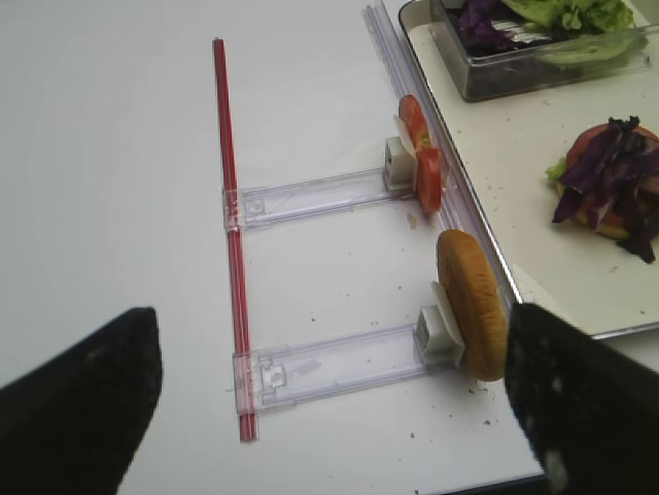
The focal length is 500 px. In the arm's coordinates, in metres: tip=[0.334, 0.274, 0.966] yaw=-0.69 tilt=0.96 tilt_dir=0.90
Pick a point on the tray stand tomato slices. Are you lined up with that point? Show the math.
Tray stand tomato slices: at (422, 165)
Spot straight below the gripper: (344, 471)
Offset right in the image ≈ 0.061 m
Offset up in the image ≈ 0.187 m
Image right, in the arm's axes = (cos(yaw), sin(yaw)) = (cos(-0.69), sin(-0.69)) = (0.771, -0.637)
Image up, in the arm's axes = (-sin(yaw), cos(yaw)) = (0.637, 0.771)
Move = offset right · image right + offset up · image up = 0.061 · (0.771, -0.637) + 0.187 · (0.637, 0.771) = (0.166, 0.105) m
Goal = tip + move = (0.334, 0.274) + (0.166, 0.105) = (0.500, 0.379) m
Length of the move = √(0.166² + 0.105²) = 0.196 m
Lined up (within 0.02 m)? 0.196 ≥ 0.02, so no
